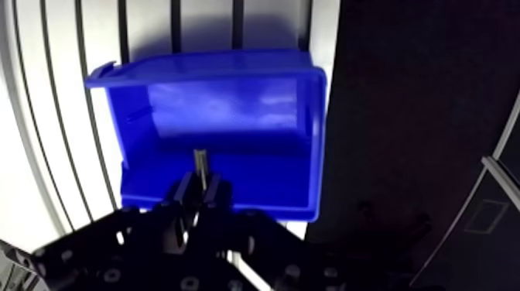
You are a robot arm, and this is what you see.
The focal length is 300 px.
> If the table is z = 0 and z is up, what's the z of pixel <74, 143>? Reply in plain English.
Measured up from the table, pixel <74, 143> is at 0.0 cm.
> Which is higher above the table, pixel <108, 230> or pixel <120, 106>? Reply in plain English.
The one that's higher is pixel <108, 230>.
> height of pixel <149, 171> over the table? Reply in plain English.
Pixel <149, 171> is 3.6 cm above the table.
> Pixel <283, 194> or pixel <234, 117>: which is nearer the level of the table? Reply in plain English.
The one that's lower is pixel <234, 117>.
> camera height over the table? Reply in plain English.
The camera is 22.5 cm above the table.
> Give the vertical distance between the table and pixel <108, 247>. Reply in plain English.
Relative to the table, the height of pixel <108, 247> is 15.7 cm.
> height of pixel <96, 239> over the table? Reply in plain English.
Measured up from the table, pixel <96, 239> is at 16.0 cm.
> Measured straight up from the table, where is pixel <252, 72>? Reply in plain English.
Relative to the table, the height of pixel <252, 72> is 7.5 cm.
